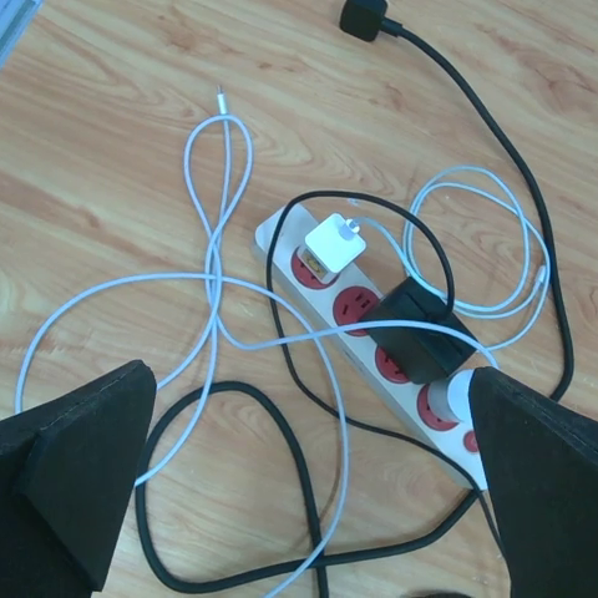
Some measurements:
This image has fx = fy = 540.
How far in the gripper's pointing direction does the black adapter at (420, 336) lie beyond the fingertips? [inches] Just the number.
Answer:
4.4
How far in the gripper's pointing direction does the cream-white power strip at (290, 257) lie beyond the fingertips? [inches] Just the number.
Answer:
7.6
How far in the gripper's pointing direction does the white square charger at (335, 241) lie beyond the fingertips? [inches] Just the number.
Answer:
7.1
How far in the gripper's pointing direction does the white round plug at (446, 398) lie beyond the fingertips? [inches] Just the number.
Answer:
3.9
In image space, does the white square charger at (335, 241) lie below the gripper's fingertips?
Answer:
no
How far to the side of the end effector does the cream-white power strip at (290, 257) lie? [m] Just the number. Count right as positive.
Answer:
-0.021
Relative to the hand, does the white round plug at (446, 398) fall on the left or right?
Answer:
right
